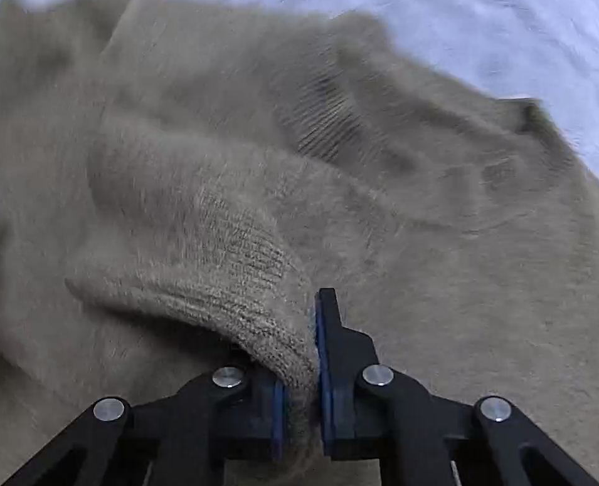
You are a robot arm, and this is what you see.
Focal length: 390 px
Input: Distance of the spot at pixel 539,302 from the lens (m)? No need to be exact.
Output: Maybe 0.16 meters.
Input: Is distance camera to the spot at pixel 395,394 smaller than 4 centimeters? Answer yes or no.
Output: No.
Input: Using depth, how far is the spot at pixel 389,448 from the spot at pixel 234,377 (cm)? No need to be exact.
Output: I'd say 4 centimeters.
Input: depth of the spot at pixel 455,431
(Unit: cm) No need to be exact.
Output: The camera is 7 centimeters from the spot at pixel 455,431.
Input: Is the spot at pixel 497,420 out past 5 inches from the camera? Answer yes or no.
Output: No.
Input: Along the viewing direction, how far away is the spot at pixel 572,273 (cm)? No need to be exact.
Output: Looks like 17 centimeters.
